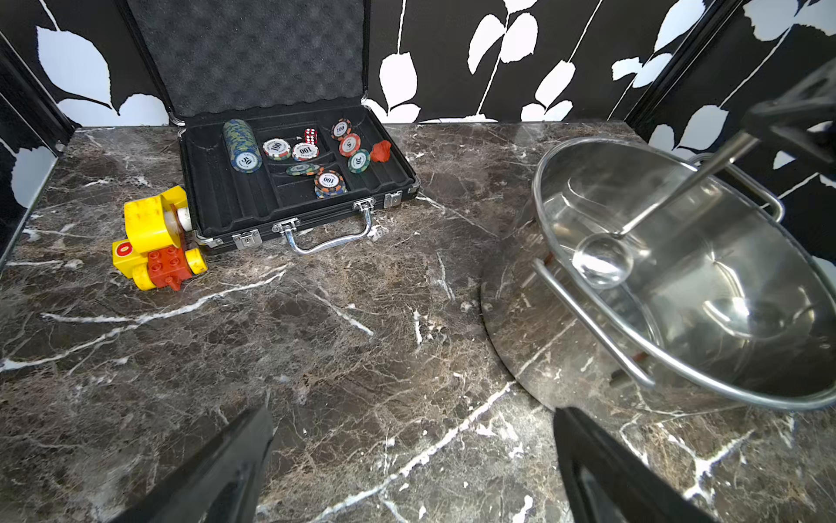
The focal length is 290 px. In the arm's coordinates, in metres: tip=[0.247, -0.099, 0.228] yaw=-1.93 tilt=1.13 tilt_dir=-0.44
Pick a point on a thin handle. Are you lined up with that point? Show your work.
Thin handle: at (558, 289)
Where the gripper would land if it went straight down: (371, 468)
Error right in the picture ≈ 0.119 m
Error up in the picture ≈ 0.093 m
Picture right, in the arm's axes = (cos(yaw), sin(yaw)) = (cos(-1.93), sin(-1.93)) = (-0.352, -0.936)
Picture up, in the arm's axes = (-sin(yaw), cos(yaw)) = (0.936, -0.352)
Move = error right * picture right + error up * picture up = 0.119 * (-0.352, -0.936) + 0.093 * (0.936, -0.352) = (0.045, -0.144) m
Target = tip + move = (0.247, -0.099) + (0.045, -0.144) = (0.292, -0.243) m
Length of the move = sqrt(0.045^2 + (-0.144)^2) = 0.151 m
Lined up (within 0.02 m)? 0.151 >= 0.02, so no
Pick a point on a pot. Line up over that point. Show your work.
Pot: at (692, 309)
Where the gripper would land if it went straight down: (371, 468)
Error right in the picture ≈ 0.365 m
Error up in the picture ≈ 0.145 m
Picture right, in the arm's axes = (cos(yaw), sin(yaw)) = (cos(-1.93), sin(-1.93)) = (-0.352, -0.936)
Picture up, in the arm's axes = (-sin(yaw), cos(yaw)) = (0.936, -0.352)
Move = error right * picture right + error up * picture up = 0.365 * (-0.352, -0.936) + 0.145 * (0.936, -0.352) = (0.007, -0.393) m
Target = tip + move = (0.247, -0.099) + (0.007, -0.393) = (0.254, -0.492) m
Length of the move = sqrt(0.007^2 + (-0.393)^2) = 0.393 m
Already lined up (within 0.02 m)? 0.393 >= 0.02, so no
